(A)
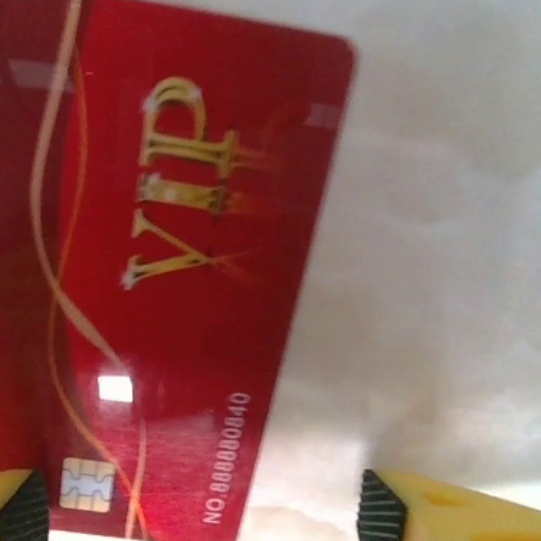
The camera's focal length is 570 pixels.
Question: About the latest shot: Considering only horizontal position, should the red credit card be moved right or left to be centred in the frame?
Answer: right

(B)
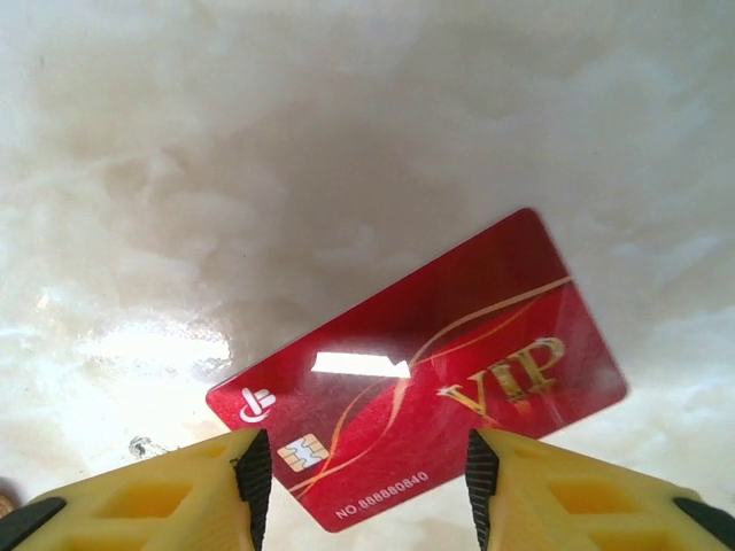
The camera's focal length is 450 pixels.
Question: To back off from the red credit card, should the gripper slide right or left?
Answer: left

